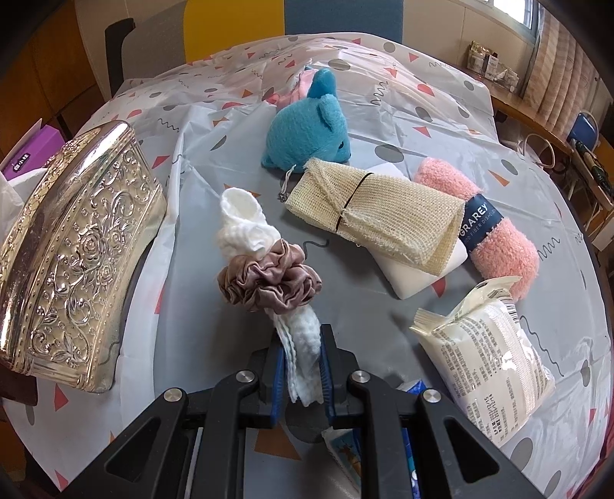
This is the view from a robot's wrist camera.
the depth at the mauve scrunchie at (x=269, y=282)? Roughly is fine.
=> around 4 inches
How much distance separates the camera from pixel (x=212, y=142)? Roughly is fine.
=> around 8 inches
From where this photo was taken, how far away is the tablecloth at (x=215, y=326)? Roughly is fine.
=> around 5 inches
